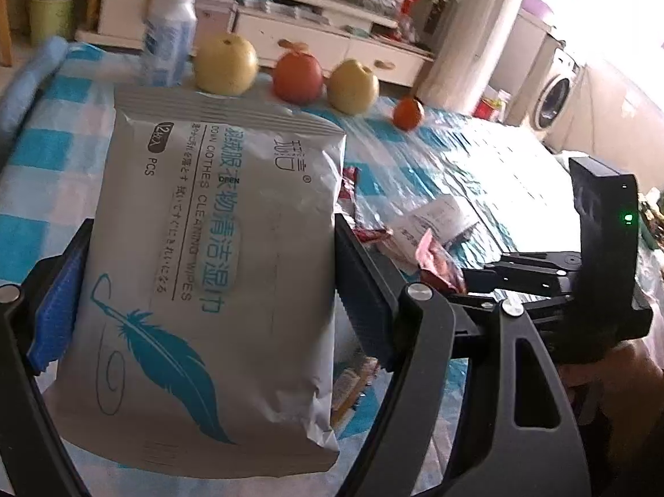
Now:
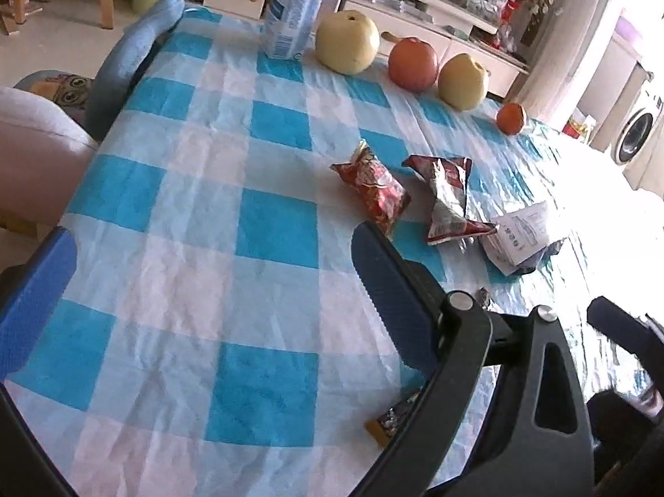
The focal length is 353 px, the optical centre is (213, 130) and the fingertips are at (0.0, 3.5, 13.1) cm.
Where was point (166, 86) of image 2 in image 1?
[45, 137]
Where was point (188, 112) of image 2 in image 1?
[66, 161]
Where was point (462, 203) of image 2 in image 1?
[352, 212]
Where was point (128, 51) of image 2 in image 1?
[10, 103]
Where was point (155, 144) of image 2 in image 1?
[37, 198]
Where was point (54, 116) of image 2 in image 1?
out of view
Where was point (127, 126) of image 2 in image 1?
[11, 182]
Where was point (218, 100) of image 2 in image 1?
[95, 145]
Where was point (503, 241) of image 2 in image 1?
[400, 243]
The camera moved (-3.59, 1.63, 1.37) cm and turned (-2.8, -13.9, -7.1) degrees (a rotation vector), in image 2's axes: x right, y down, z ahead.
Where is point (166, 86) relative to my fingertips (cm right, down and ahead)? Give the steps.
Same point in image 1: (45, 137)
Lens distortion: too large to triangulate
Depth ≈ 32.6 cm
Right of the camera = (x − centre x) × depth / focal length = (166 − 213) × 32.6 / 353 = -4.3 cm
Down from the camera = (y − centre y) × depth / focal length = (86 − 130) × 32.6 / 353 = -4.1 cm
From the fingertips = (right, down, depth) − fingertips = (-4.3, -4.1, 32.6) − (0.0, 3.5, 13.1) = (-4.3, -7.6, 19.5) cm
Between the fingers? no
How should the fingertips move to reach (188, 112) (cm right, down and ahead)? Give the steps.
Same point in image 1: (66, 161)
Lens distortion: too large to triangulate
Depth ≈ 30.1 cm
Right of the camera = (x − centre x) × depth / focal length = (188 − 213) × 30.1 / 353 = -2.1 cm
Down from the camera = (y − centre y) × depth / focal length = (112 − 130) × 30.1 / 353 = -1.5 cm
From the fingertips = (right, down, depth) − fingertips = (-2.1, -1.5, 30.1) − (0.0, 3.5, 13.1) = (-2.1, -5.0, 17.0) cm
Between the fingers? no
